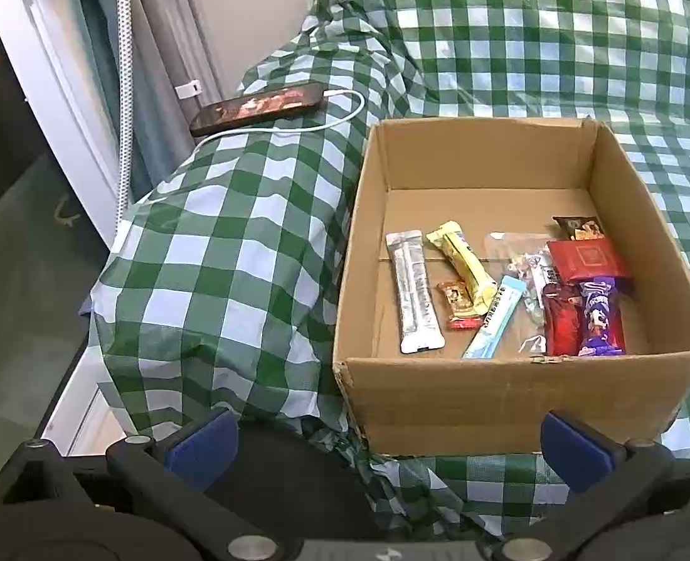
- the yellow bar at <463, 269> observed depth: 17.9 inches.
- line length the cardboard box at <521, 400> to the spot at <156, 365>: 10.4 inches.
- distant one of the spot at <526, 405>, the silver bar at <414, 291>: The silver bar at <414, 291>.
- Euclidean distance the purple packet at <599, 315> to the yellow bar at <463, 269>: 5.8 inches.
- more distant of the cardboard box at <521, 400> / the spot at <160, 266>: The spot at <160, 266>.
